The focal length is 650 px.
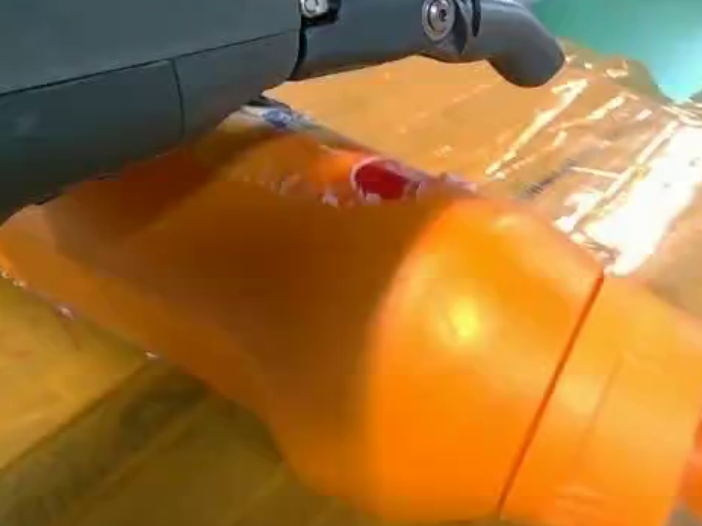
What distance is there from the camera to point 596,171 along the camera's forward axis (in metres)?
0.270

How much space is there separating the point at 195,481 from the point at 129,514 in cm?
1.6

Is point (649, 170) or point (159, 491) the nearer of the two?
point (159, 491)

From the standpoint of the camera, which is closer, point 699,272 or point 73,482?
point 73,482

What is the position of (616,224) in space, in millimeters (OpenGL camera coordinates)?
(102, 15, -243)

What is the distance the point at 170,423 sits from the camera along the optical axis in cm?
17.1

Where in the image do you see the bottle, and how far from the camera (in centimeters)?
[413, 368], 10.6 centimeters

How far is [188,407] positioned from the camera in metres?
0.175

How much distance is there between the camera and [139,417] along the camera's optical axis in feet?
0.563

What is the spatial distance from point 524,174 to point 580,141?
0.046 meters

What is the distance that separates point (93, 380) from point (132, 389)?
0.011 metres

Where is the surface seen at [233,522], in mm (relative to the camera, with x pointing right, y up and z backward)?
(-27, -59, -153)

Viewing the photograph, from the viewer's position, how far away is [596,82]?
337 millimetres

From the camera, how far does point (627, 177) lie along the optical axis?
0.270 metres

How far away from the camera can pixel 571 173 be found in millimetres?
267

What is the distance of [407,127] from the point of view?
28.3cm

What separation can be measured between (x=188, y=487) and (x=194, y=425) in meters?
0.017
